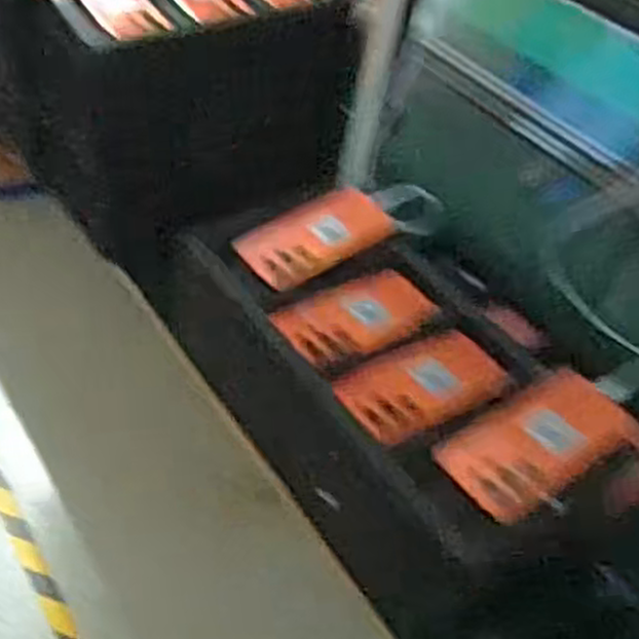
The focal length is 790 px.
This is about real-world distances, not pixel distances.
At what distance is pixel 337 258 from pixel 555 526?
36.1 cm

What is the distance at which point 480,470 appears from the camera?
0.721 metres

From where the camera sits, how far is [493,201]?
5.050 feet

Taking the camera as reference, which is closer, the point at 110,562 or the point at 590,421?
the point at 590,421

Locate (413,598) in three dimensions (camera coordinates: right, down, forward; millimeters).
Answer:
(89, 267, 751)

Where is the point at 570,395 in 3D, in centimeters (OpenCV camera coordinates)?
(23.2, 7.4, 77.4)

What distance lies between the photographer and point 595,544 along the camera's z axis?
27.92 inches

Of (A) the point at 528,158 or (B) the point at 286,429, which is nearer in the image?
(B) the point at 286,429

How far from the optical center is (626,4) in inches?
30.75

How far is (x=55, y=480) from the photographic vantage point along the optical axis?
1.617 meters

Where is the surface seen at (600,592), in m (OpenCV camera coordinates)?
(0.234, 0.232, 0.682)

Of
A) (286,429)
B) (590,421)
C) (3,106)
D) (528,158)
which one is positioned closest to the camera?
(590,421)

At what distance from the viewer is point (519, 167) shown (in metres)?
1.498

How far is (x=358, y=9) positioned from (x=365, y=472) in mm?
605

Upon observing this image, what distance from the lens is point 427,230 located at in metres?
0.953

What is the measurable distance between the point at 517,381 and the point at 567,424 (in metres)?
0.065

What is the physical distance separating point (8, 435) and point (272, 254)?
1.073m

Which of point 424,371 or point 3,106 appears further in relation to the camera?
point 3,106

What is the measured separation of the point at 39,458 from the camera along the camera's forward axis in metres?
1.650

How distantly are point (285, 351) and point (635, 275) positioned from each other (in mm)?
866

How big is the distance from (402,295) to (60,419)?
41.69 inches

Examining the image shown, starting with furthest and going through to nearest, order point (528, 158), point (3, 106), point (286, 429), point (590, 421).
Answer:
point (528, 158) > point (3, 106) > point (286, 429) > point (590, 421)

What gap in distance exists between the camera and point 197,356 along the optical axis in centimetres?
99.3
